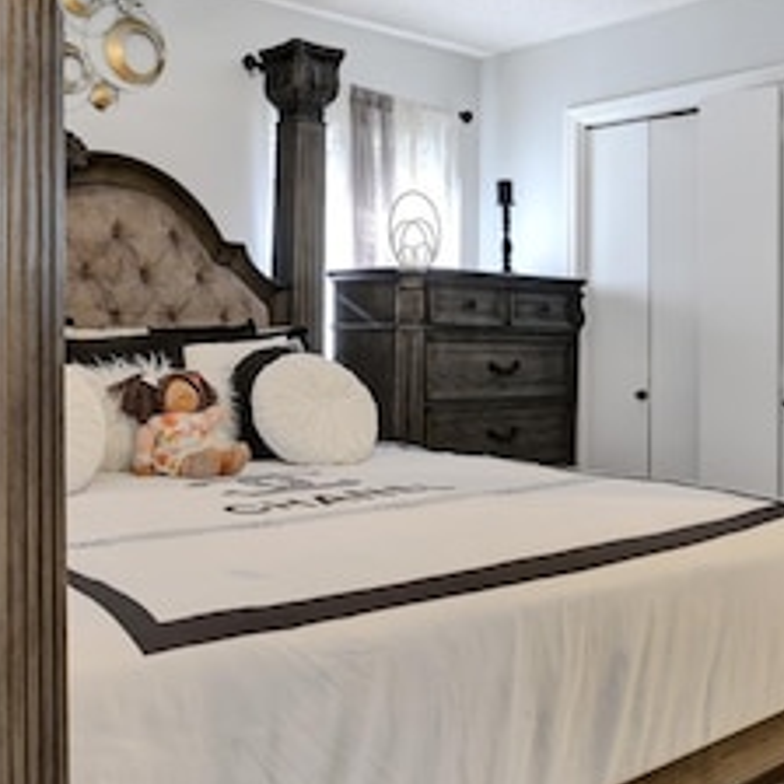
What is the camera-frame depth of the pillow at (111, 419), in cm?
283.2
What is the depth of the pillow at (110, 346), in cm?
306.8
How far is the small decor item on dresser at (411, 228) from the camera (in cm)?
463.7
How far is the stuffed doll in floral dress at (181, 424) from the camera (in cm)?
279.9
